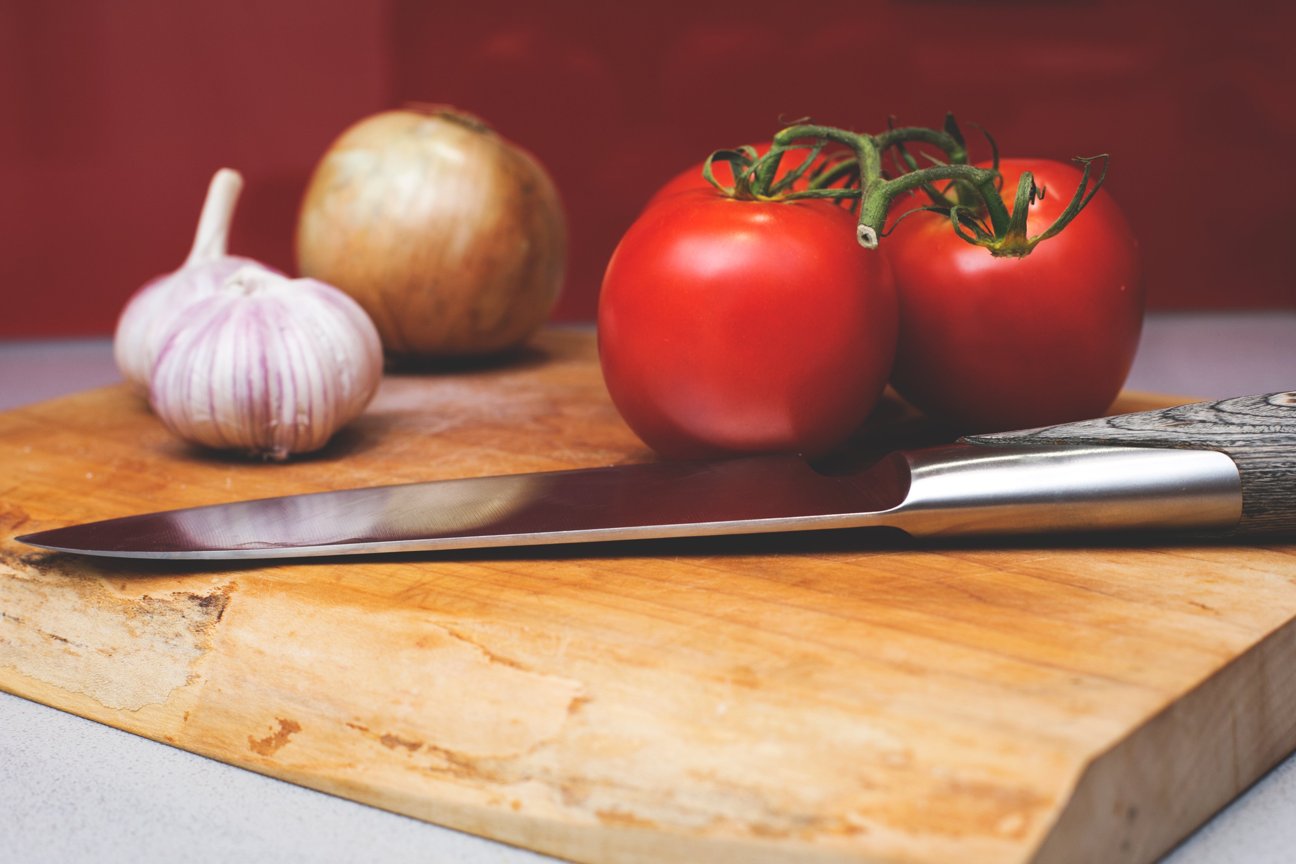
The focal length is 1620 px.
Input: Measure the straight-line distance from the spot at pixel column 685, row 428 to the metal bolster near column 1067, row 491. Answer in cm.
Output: approx. 9.3 centimetres
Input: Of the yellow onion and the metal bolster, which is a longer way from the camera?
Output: the yellow onion
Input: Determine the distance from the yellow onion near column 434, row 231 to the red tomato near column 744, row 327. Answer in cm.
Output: approx. 17.0 centimetres
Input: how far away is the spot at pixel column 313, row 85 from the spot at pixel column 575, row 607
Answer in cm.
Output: approx. 41.7 centimetres
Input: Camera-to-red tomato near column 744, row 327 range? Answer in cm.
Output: approx. 37.0 centimetres
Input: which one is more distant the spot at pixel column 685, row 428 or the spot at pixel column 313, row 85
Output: the spot at pixel column 313, row 85
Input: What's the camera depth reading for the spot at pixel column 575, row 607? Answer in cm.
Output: approx. 32.1 centimetres
